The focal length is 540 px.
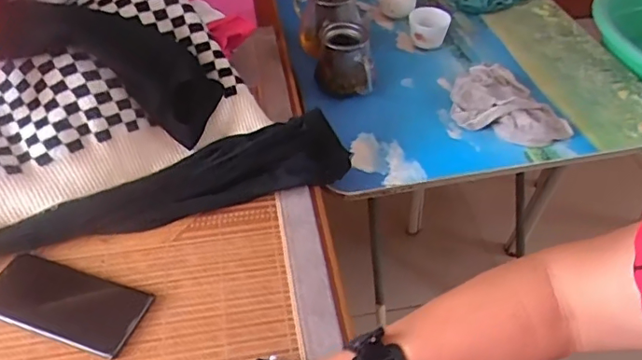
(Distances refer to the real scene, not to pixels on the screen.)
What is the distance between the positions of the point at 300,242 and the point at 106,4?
374mm

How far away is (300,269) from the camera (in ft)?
1.864

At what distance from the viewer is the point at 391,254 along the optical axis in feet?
4.157

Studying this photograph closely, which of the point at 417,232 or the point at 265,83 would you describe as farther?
the point at 417,232

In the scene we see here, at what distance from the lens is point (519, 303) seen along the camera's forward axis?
36.7 centimetres

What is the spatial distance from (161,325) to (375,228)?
0.750 meters

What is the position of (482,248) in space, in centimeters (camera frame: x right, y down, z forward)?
(40.9, 17.3, 133.8)

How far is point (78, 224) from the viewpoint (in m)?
0.595

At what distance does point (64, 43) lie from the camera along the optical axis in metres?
0.622

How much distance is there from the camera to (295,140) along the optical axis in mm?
671

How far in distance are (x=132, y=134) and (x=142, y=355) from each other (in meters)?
0.270

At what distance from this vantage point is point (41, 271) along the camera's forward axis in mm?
563

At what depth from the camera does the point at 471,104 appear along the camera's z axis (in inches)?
30.91

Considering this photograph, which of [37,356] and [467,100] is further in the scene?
[467,100]

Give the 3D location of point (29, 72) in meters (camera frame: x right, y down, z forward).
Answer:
(-0.330, -0.122, 0.621)

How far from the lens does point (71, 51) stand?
0.628m

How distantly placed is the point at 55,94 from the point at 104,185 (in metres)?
0.114

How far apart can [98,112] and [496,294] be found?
482mm

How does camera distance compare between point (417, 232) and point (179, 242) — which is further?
point (417, 232)

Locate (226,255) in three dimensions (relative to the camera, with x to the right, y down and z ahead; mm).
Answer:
(-101, 81, 578)

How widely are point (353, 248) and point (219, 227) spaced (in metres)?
0.619

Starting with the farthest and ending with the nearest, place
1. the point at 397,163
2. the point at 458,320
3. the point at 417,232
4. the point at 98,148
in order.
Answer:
the point at 417,232, the point at 397,163, the point at 98,148, the point at 458,320

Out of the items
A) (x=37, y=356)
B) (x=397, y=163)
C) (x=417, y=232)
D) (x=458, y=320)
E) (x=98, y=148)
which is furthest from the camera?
(x=417, y=232)
